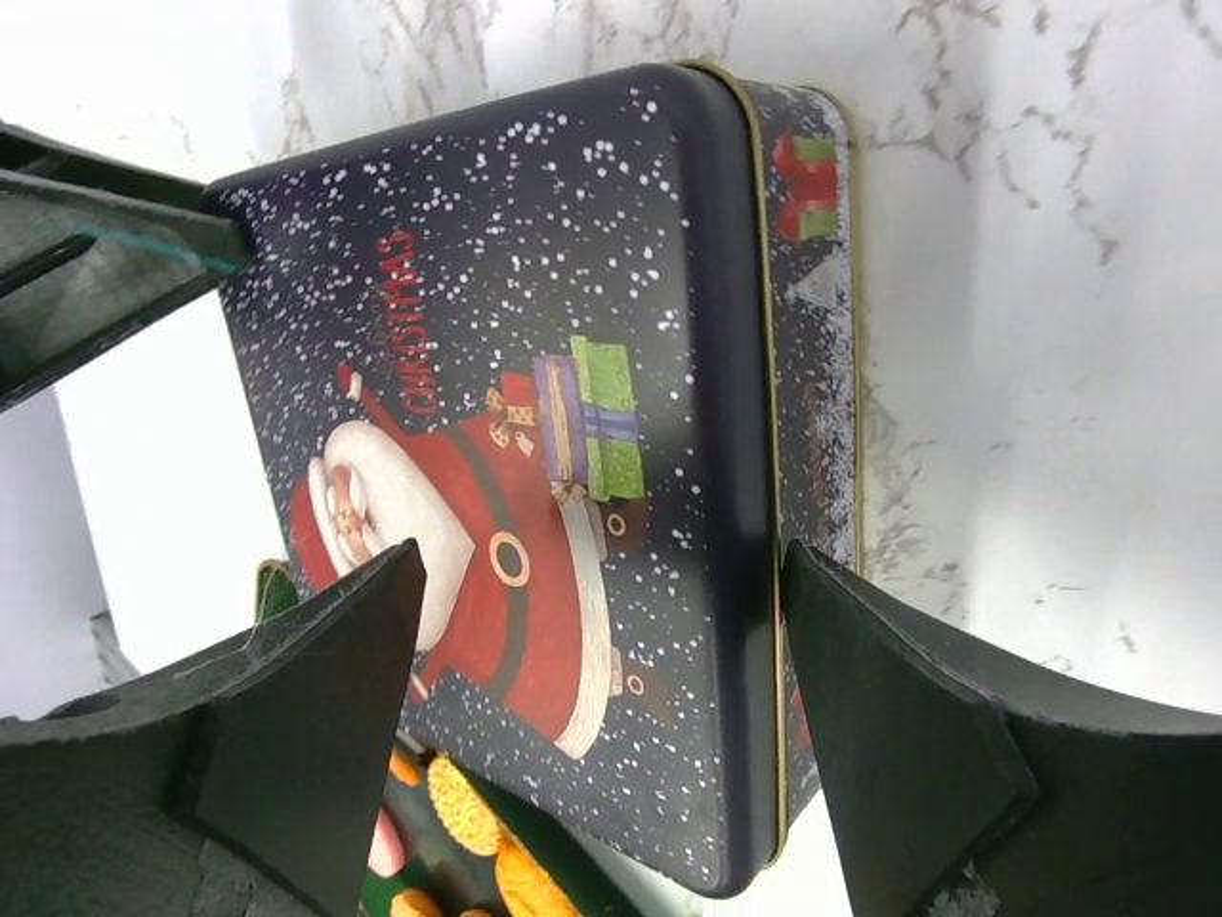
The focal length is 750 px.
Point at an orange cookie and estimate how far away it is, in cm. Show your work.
Location: (464, 812)
Opposite edges: (428, 768), (494, 852)
Apparent size = √((494 - 428)² + (852 - 768)²) = 107 px
Real size ≈ 4.5 cm
Depth = focal length · real size / apparent size = 750 · 4.5 / 107 = 31.5 cm
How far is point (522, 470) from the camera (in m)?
0.155
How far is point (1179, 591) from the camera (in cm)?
14.2
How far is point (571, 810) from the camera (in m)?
0.180
